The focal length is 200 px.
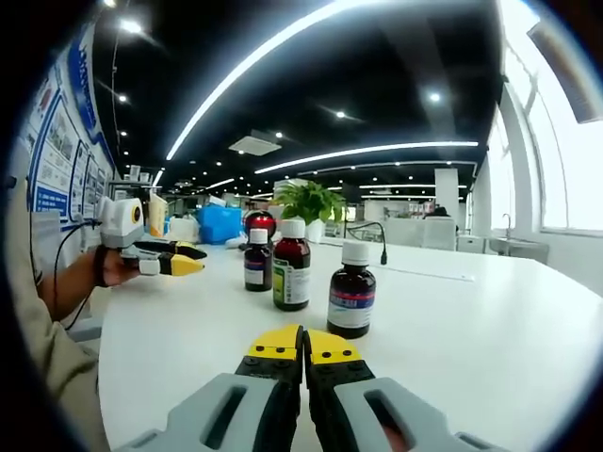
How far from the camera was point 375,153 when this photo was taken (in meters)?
4.270

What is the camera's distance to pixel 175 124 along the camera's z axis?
293.9cm

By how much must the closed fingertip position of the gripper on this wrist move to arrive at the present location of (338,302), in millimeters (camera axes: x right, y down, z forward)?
(17, 15, 57)

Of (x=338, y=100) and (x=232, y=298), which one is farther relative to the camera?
(x=338, y=100)

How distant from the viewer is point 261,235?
1.005ft

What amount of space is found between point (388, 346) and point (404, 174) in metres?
5.613

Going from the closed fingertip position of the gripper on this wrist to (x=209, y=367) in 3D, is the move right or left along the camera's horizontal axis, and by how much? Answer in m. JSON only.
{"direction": "left", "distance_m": 0.095}

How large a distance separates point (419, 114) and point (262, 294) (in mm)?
3630

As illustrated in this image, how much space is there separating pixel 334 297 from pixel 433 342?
124 mm

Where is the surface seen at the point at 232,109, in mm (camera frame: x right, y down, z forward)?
(-1375, -2167, 2848)

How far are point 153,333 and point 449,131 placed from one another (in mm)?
4336

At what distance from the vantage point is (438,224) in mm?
961

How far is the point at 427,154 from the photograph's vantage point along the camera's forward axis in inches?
154.14

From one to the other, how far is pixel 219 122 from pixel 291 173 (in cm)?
257.8

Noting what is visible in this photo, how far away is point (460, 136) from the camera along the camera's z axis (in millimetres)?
2736

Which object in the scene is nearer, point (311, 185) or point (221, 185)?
point (311, 185)

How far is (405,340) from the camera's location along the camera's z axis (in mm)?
170

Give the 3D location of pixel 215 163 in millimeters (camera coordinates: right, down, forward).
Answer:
(-2727, -1974, 5038)

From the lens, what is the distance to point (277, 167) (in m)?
5.044

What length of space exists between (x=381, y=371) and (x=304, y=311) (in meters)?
0.140

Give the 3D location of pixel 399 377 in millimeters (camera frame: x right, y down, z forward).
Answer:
(72, 118, 116)

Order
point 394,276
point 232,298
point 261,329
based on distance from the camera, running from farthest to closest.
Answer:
point 394,276 > point 232,298 > point 261,329

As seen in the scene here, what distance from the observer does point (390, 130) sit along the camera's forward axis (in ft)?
10.643

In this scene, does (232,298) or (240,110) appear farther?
(240,110)

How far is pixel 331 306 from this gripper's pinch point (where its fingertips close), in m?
0.071

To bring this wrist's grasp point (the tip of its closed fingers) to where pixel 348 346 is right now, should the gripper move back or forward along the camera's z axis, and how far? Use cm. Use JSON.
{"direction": "back", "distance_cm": 4.7}

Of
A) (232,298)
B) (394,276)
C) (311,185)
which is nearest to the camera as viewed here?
(232,298)
